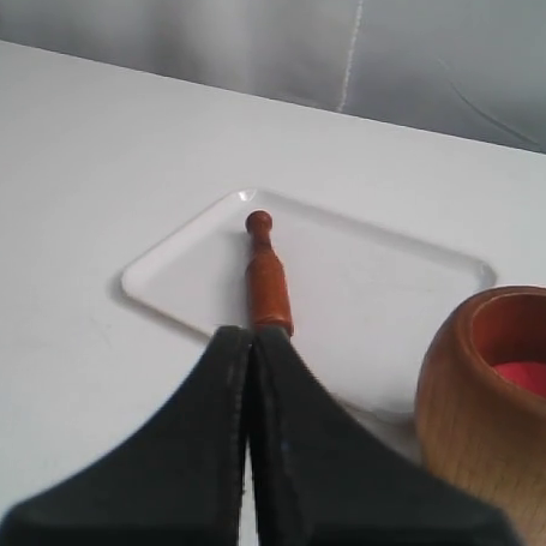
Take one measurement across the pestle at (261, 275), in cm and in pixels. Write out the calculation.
True size: about 2.9 cm
Edges: (246, 277), (284, 272)
Size in pixels = sqrt((284 - 246)^2 + (277 - 272)^2) = 38 px
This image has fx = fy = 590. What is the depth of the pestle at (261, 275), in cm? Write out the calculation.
Distance = focal length * true size / size in pixels = 590 * 2.9 / 38 = 45.0 cm
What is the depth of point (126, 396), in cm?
39.2
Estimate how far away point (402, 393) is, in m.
0.392
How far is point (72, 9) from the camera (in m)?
1.023
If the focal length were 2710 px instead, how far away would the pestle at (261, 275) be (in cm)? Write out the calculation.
Distance = focal length * true size / size in pixels = 2710 * 2.9 / 38 = 206.8 cm
